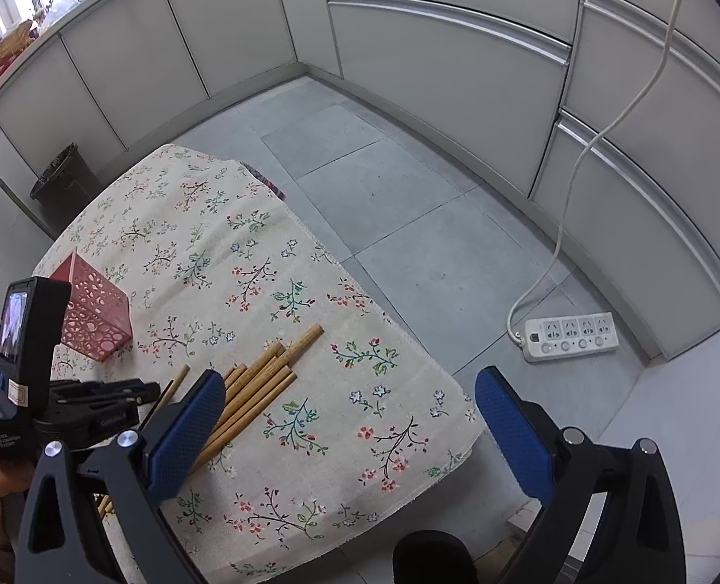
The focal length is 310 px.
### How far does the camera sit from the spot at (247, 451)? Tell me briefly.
Roughly 21.6 cm from the viewpoint.

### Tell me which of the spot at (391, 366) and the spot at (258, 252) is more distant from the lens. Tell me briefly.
The spot at (258, 252), by depth.

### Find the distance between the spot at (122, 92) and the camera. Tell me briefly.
About 70.6 cm from the camera.

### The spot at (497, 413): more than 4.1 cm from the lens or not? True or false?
true

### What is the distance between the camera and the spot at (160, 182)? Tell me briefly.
Estimated at 39.9 cm.

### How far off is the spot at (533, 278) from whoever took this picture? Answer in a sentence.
The spot at (533, 278) sits about 54.9 cm away.

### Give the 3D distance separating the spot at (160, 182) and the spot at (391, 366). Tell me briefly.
About 44.7 cm apart.

